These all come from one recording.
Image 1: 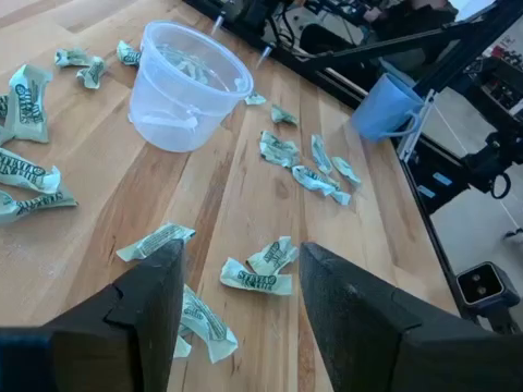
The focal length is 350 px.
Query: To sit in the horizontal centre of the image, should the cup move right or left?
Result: right
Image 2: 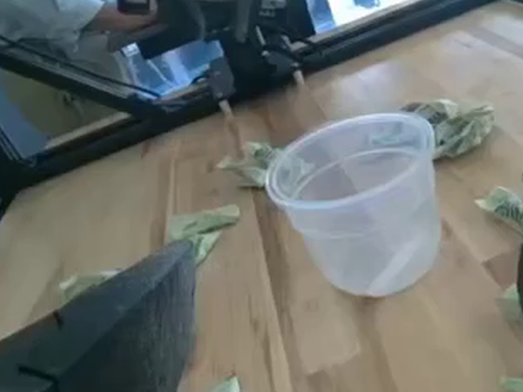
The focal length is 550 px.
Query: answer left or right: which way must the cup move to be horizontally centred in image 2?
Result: left
